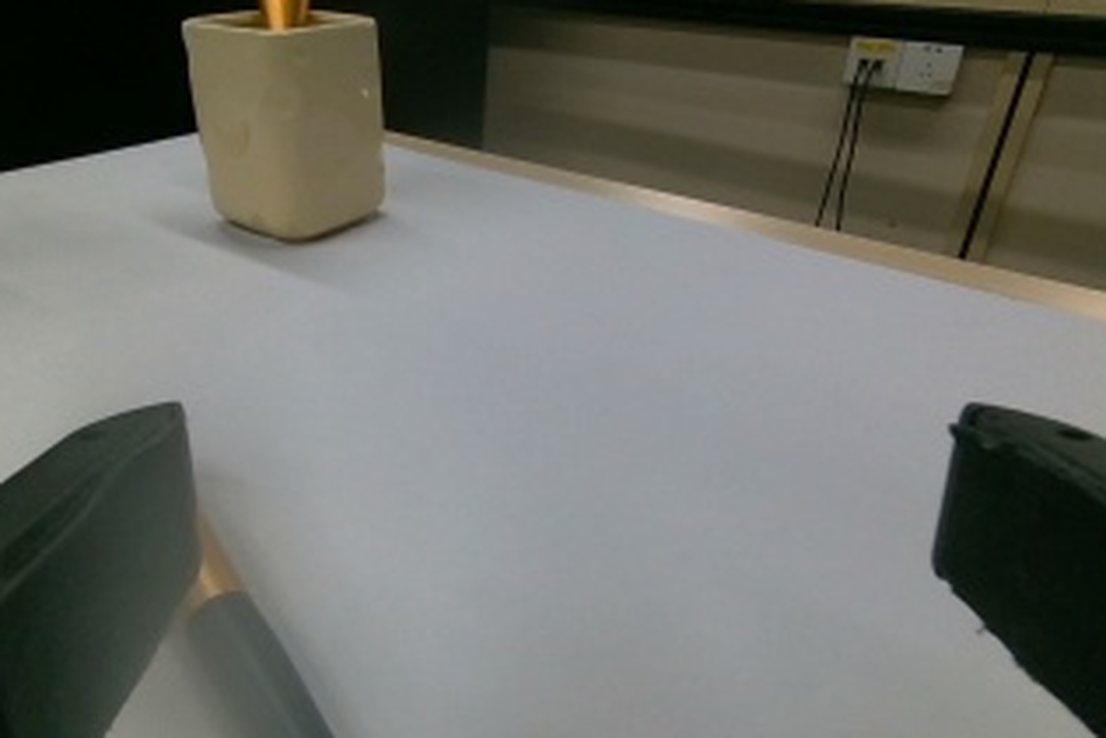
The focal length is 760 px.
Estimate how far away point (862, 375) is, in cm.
30.2
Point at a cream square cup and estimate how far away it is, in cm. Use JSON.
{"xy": [288, 99], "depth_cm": 37.6}
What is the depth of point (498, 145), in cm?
177.3
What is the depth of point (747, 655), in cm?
18.5
